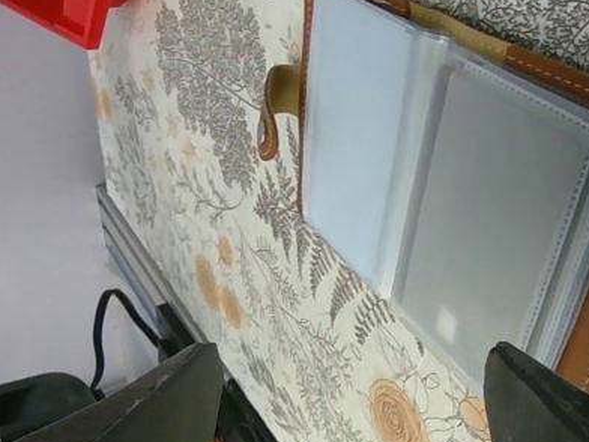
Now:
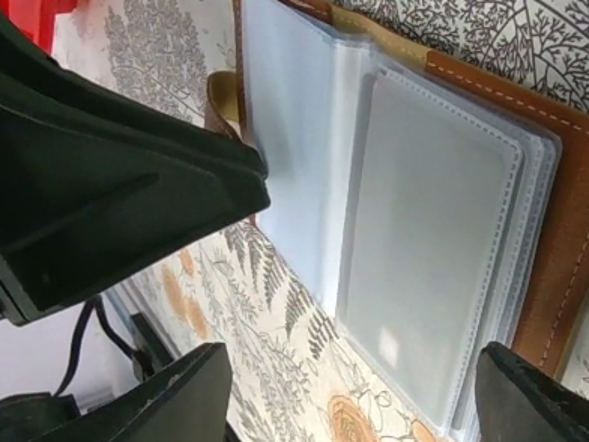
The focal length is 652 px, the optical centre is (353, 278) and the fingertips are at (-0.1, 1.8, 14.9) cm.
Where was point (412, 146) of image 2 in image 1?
[487, 134]
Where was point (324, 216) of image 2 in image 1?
[387, 202]
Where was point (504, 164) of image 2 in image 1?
[581, 150]
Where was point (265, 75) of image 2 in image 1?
[333, 68]
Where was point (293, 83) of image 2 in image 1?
[364, 75]
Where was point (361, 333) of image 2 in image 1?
[418, 312]
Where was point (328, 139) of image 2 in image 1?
[397, 129]
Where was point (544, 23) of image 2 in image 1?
out of view
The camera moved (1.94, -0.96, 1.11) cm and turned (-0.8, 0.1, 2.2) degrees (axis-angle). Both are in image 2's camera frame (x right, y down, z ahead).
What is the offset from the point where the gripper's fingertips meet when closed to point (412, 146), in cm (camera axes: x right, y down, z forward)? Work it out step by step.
In image 1: (487, 134)
Lens distortion: small
Corrected for the turn = (487, 134) rotated by (0.8, -0.1, -2.2) degrees = (480, 119)
Parallax in x = 480 - 412 = 68 px
Pixels from centre = 480 - 353 = 127 px
Depth = (focal length * move right - pixels from centre * move ahead) / parallax = (652 * 1.94 - 127 * 1.11) / 68 = (1264.88 - 140.97) / 68 = 1123.91 / 68 = 16.5 cm
Right of the camera = (x - centre x) * depth / focal length = (412 - 353) * 16.5 / 652 = 1.5 cm
Down from the camera = (y - centre y) * depth / focal length = (146 - 278) * 16.5 / 652 = -3.3 cm
Offset = (right, down, depth) - fingertips = (1.5, -3.3, 16.5) - (-0.1, 1.8, 14.9) = (1.6, -5.1, 1.6) cm
Between the fingers? no
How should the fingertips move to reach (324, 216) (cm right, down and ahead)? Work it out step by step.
In image 1: (387, 202)
Lens distortion: small
Corrected for the turn = (387, 202) rotated by (0.8, -0.1, -2.2) degrees = (383, 192)
Parallax in x = 383 - 324 = 59 px
Pixels from centre = 383 - 353 = 30 px
Depth = (focal length * move right - pixels from centre * move ahead) / parallax = (652 * 1.94 - 30 * 1.11) / 59 = (1264.88 - 33.3) / 59 = 1231.58 / 59 = 20.9 cm
Right of the camera = (x - centre x) * depth / focal length = (324 - 353) * 20.9 / 652 = -0.9 cm
Down from the camera = (y - centre y) * depth / focal length = (216 - 278) * 20.9 / 652 = -2.0 cm
Offset = (right, down, depth) - fingertips = (-0.9, -2.0, 20.9) - (-0.1, 1.8, 14.9) = (-0.8, -3.8, 6.0) cm
Between the fingers? no
